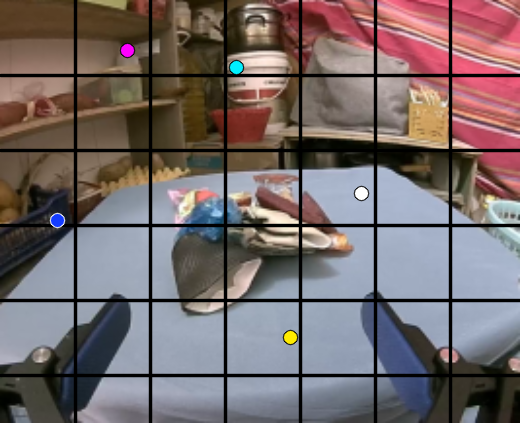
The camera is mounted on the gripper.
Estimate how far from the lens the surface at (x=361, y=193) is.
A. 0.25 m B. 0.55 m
B
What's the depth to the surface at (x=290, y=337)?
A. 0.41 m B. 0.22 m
B
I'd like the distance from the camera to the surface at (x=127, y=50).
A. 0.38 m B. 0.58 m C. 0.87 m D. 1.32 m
C
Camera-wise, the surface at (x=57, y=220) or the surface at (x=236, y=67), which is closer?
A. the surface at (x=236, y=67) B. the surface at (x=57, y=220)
B
